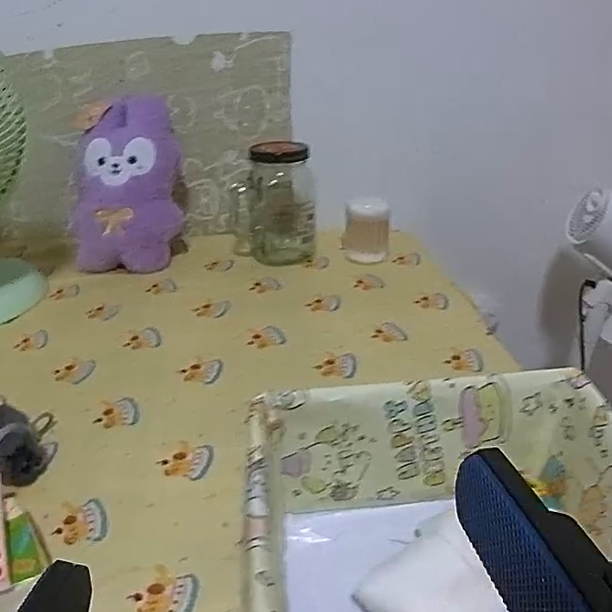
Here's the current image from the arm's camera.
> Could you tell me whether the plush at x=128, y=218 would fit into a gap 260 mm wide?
yep
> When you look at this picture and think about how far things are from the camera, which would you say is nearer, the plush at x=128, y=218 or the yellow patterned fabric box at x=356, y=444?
the yellow patterned fabric box
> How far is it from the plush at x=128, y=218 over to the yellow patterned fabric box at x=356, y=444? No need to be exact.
17 in
